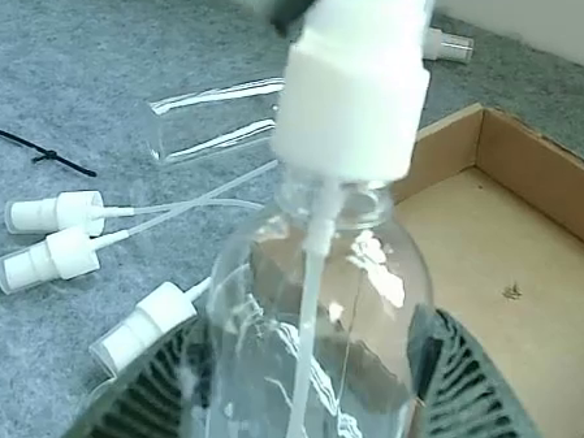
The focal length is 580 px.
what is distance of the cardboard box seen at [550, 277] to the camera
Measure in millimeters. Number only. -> 284
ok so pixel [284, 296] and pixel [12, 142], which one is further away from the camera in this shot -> pixel [12, 142]
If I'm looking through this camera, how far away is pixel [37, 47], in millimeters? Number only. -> 425
